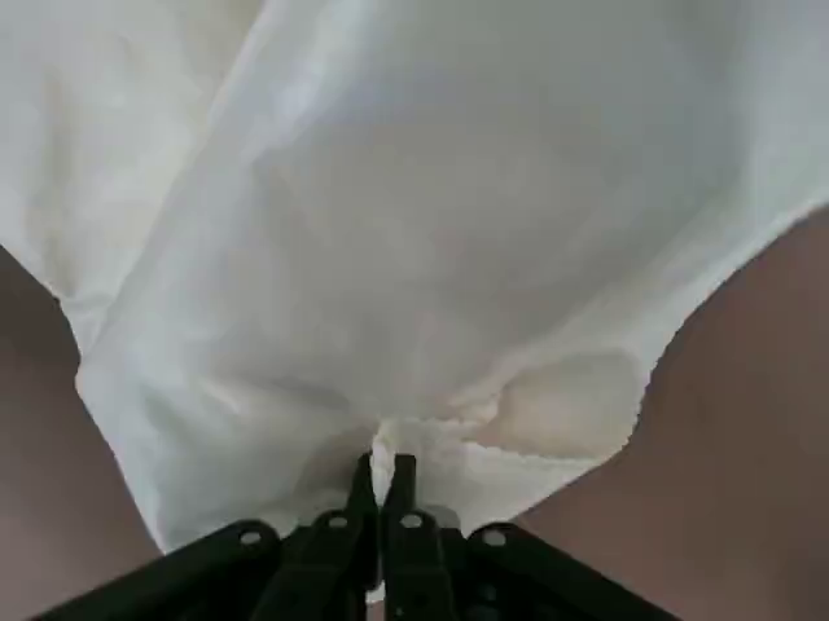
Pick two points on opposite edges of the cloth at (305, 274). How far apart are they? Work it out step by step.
True size ≈ 30.7 cm
Endpoints: (35, 274), (729, 274)
Apparent size = 729 - 35 = 694 px
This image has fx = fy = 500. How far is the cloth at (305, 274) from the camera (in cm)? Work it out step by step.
Depth = focal length × true size / apparent size = 500 × 30.7 / 694 = 22.1 cm
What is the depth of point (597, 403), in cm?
22.2
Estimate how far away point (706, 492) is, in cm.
28.6
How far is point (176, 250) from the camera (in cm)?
19.2
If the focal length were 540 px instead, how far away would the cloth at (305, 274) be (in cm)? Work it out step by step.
Depth = focal length × true size / apparent size = 540 × 30.7 / 694 = 23.9 cm
